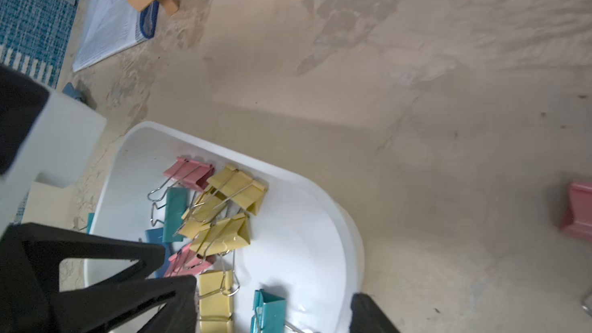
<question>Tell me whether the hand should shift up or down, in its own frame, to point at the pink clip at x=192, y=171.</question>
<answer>Down</answer>
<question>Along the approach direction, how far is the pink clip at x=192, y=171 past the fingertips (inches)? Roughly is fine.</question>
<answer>About 7 in</answer>
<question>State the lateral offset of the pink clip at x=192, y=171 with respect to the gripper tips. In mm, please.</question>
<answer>Left: 82 mm</answer>
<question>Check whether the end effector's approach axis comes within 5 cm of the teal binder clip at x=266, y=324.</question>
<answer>Nope</answer>
